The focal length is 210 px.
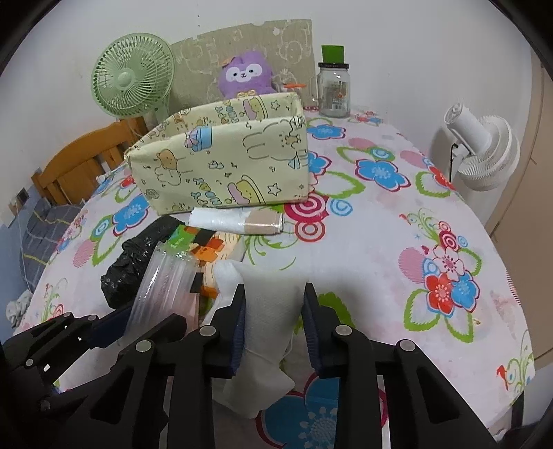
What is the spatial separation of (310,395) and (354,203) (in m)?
0.191

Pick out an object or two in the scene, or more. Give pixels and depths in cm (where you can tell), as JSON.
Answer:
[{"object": "white soft pack", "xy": [269, 311], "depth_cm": 11.4}, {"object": "jar", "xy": [333, 93], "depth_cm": 39.0}, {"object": "floral tablecloth", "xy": [380, 241], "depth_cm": 18.4}, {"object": "cup sleeve", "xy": [165, 276], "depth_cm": 13.1}, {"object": "white fan", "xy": [484, 152]}]

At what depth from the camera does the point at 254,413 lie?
9.3 centimetres

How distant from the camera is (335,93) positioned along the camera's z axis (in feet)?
1.277

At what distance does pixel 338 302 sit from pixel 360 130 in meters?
0.372

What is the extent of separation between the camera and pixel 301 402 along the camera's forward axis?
0.105 metres

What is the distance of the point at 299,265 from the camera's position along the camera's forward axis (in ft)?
0.586

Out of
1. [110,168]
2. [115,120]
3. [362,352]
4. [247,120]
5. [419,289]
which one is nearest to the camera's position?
[362,352]

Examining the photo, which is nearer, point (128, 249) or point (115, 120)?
point (128, 249)

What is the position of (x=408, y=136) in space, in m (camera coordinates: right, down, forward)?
(0.458, -0.343, 0.566)

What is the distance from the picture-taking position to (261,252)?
0.193 metres

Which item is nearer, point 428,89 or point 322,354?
point 322,354

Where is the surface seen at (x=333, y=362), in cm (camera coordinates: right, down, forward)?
(2.1, 4.5, 6.5)

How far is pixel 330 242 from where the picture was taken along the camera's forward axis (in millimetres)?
191

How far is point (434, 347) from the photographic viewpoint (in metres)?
0.110

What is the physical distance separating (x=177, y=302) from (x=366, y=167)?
0.930 feet

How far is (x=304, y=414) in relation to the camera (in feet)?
0.325

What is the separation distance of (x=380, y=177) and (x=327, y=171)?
7.3 centimetres
